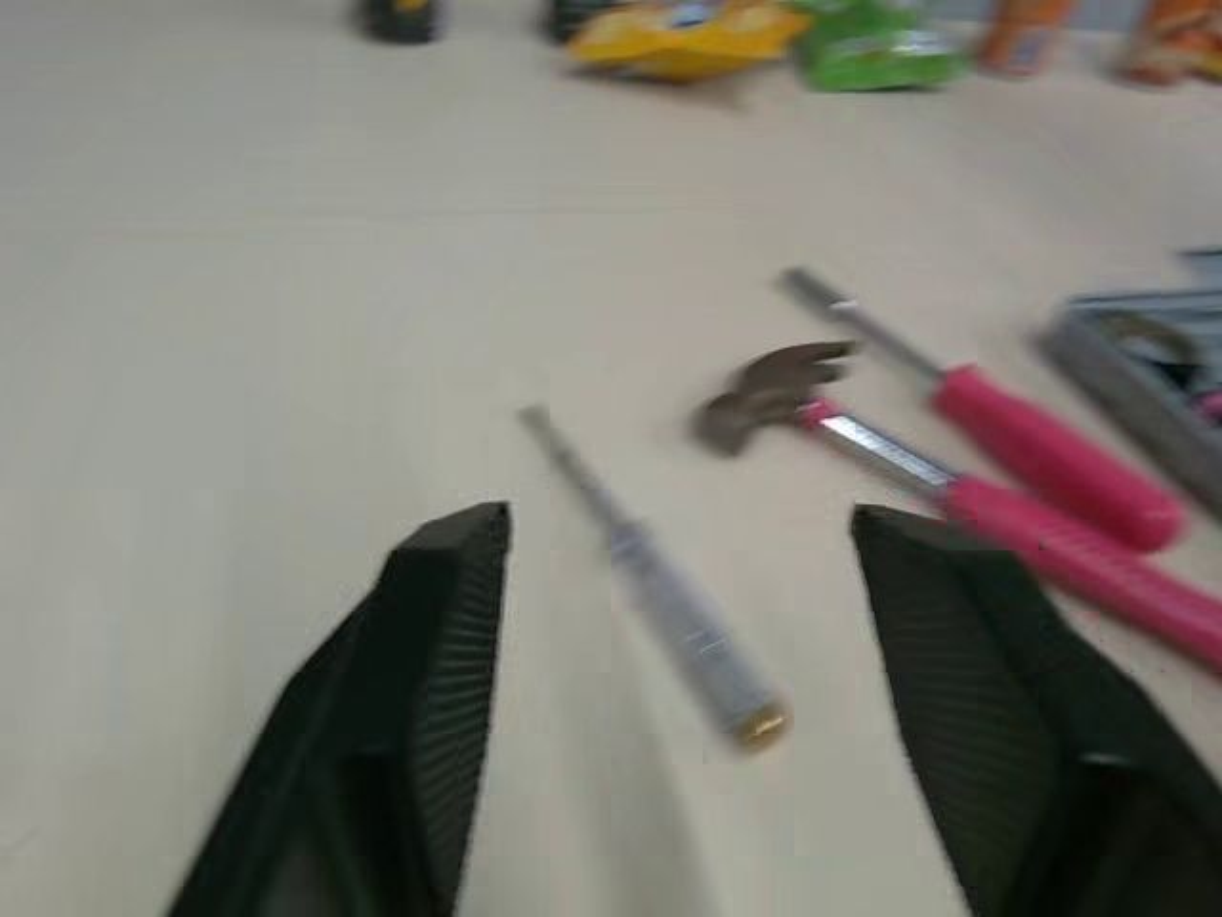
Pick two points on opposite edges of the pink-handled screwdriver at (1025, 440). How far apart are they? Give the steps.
Real size ~ 17.2 cm
Endpoints: (783, 277), (1173, 540)
Apparent size = sqrt((1173 - 783)**2 + (540 - 277)**2) = 470 px
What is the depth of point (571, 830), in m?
0.148
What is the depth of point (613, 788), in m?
0.156
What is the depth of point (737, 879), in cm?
14.5
